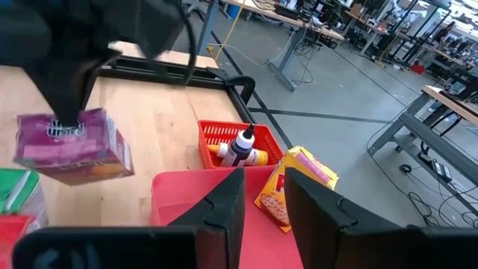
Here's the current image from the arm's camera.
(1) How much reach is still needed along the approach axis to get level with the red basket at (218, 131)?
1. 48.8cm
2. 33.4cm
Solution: 2
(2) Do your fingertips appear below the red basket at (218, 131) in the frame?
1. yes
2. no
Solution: 1
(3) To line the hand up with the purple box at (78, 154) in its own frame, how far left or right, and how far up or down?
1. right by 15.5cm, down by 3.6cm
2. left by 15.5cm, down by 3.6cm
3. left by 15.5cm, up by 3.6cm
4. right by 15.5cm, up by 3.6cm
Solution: 2
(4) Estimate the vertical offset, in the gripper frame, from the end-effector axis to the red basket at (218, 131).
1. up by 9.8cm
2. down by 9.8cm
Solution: 2
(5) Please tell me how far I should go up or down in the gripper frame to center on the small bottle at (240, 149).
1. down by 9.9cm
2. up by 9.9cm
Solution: 1
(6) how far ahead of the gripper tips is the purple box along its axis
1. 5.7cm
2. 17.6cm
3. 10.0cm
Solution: 3
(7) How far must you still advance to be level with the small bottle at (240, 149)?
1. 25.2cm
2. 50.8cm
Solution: 1
